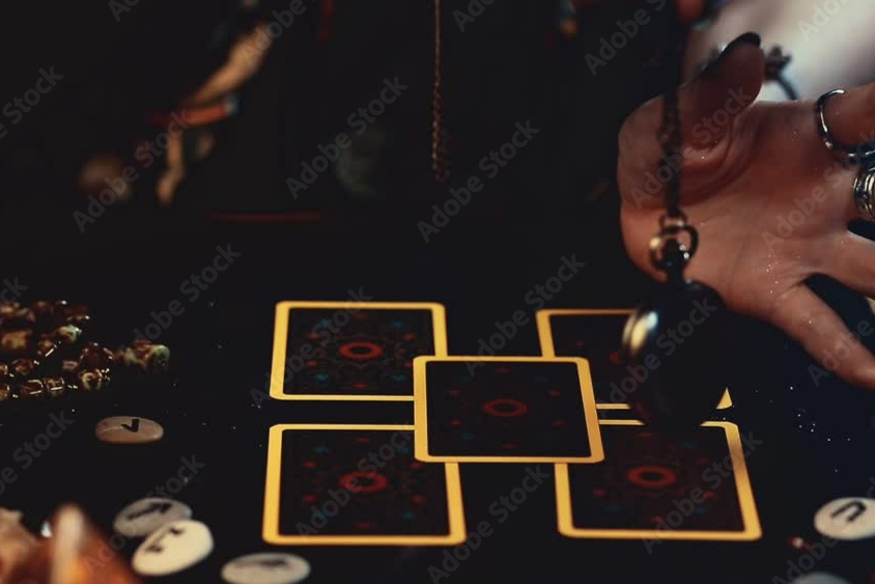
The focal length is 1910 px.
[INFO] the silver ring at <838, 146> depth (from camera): 63.1 centimetres
